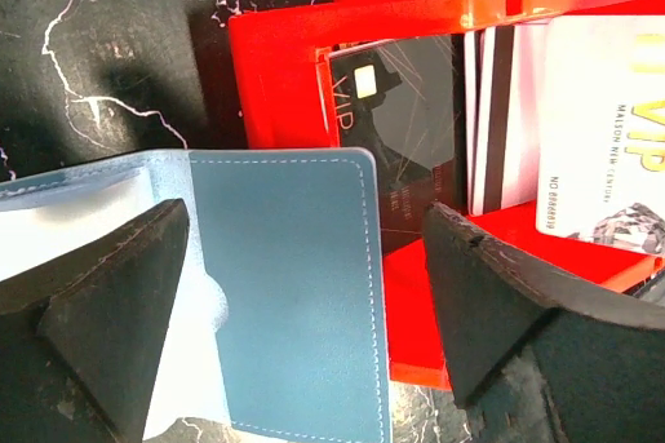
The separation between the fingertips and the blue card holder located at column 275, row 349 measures 5 cm.
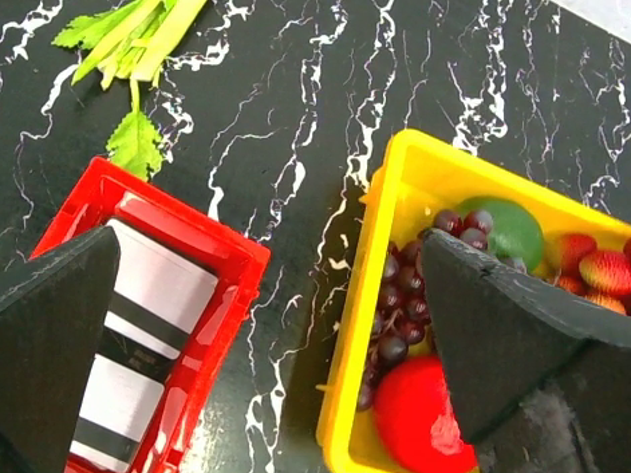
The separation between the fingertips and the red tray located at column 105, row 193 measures 20 cm.
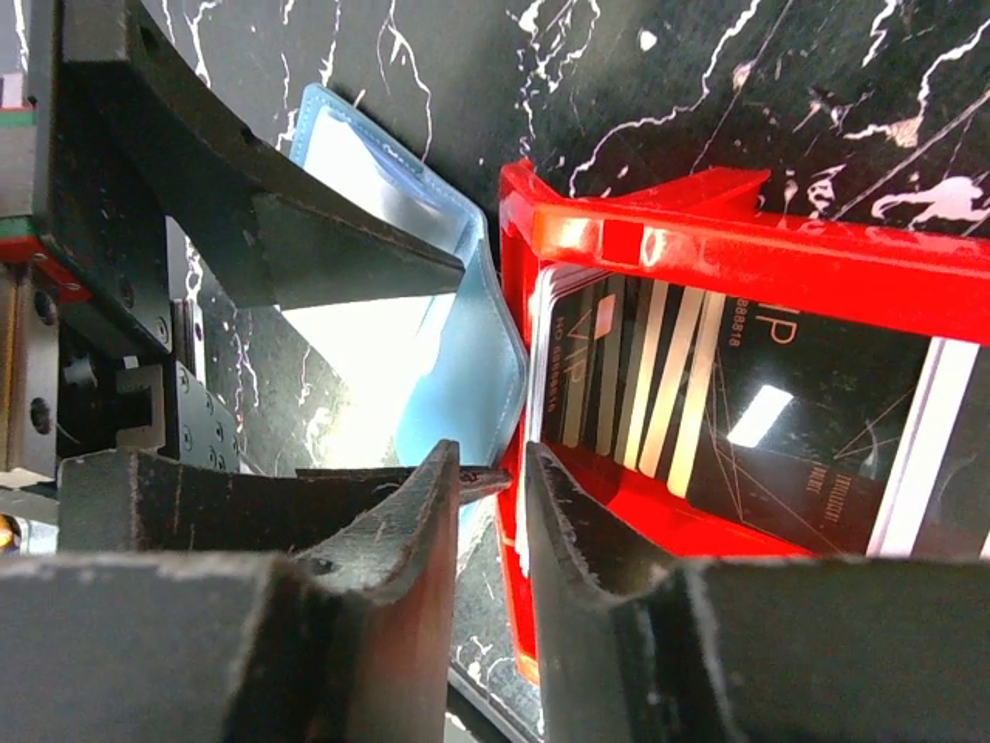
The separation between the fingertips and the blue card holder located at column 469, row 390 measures 6 cm.
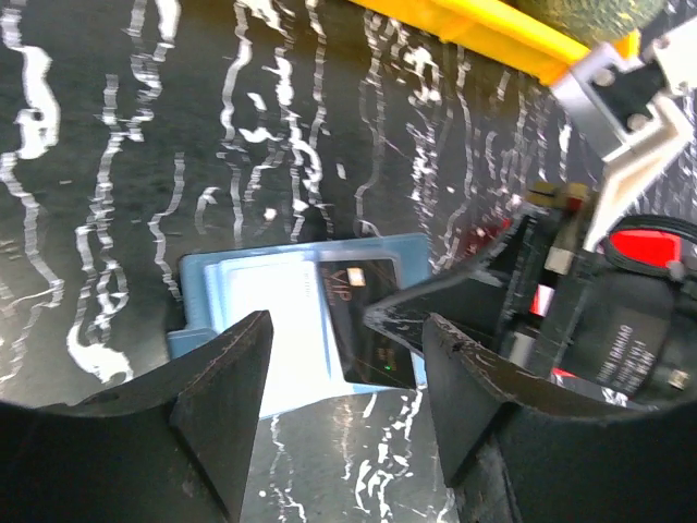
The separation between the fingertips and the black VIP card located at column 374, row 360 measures 13 cm.
